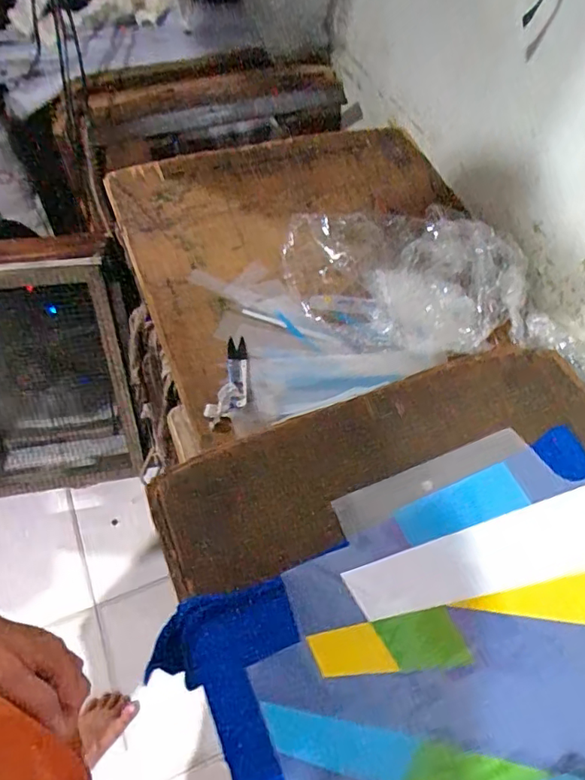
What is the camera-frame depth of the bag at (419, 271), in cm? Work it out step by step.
Opposite edges: (286, 282), (525, 271)
Physical span across the view ≈ 36.6 cm
Span in the image = √((525 − 286)² + (282 − 271)²) = 239 px
Focal length ≈ 530 px
Depth = focal length × physical span ÷ span in the image = 530 × 36.6 ÷ 239 = 81.2 cm
